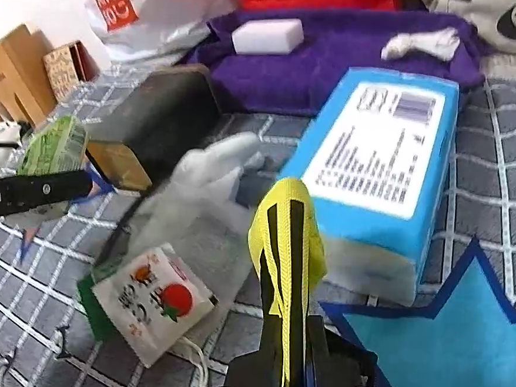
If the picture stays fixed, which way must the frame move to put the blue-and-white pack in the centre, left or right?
right
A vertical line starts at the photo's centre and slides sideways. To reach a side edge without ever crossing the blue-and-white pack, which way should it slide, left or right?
left
